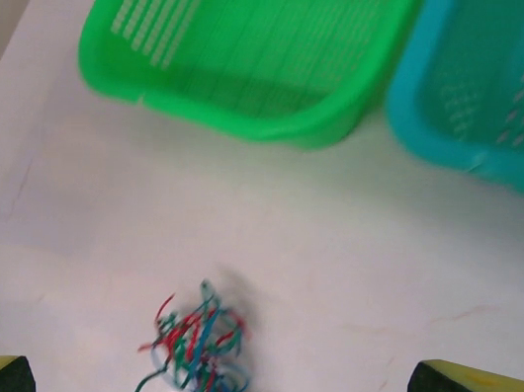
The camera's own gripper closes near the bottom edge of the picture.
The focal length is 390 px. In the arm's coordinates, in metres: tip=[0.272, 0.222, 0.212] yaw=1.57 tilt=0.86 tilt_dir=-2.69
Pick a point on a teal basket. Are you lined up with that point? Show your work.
Teal basket: at (459, 108)
Going straight down, the gripper lands at: (351, 360)
Offset right in the picture ≈ 0.082 m
Offset up in the picture ≈ 0.145 m
Picture right, in the arm's axes = (cos(yaw), sin(yaw)) = (cos(1.57), sin(1.57)) = (0.001, 1.000)
Picture up, in the arm's axes = (-sin(yaw), cos(yaw)) = (-1.000, 0.001)
Move = offset right × picture right + offset up × picture up = 0.082 × (0.001, 1.000) + 0.145 × (-1.000, 0.001) = (-0.145, 0.082) m
New position = tip + move = (0.272, 0.222) + (-0.145, 0.082) = (0.127, 0.304) m
Length of the move = √((-0.145)² + 0.082²) = 0.167 m
Lined up (within 0.02 m)? 0.167 ≥ 0.02, so no
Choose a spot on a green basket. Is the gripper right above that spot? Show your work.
Green basket: at (292, 71)
Going straight down, the gripper lands at: (351, 360)
Offset right in the picture ≈ -0.027 m
Offset up in the picture ≈ 0.240 m
Picture right, in the arm's axes = (cos(yaw), sin(yaw)) = (cos(1.57), sin(1.57)) = (0.001, 1.000)
Picture up, in the arm's axes = (-sin(yaw), cos(yaw)) = (-1.000, 0.001)
Move = offset right × picture right + offset up × picture up = -0.027 × (0.001, 1.000) + 0.240 × (-1.000, 0.001) = (-0.240, -0.027) m
New position = tip + move = (0.272, 0.222) + (-0.240, -0.027) = (0.032, 0.195) m
Length of the move = √((-0.240)² + (-0.027)²) = 0.242 m
Lined up (within 0.02 m)? 0.242 ≥ 0.02, so no
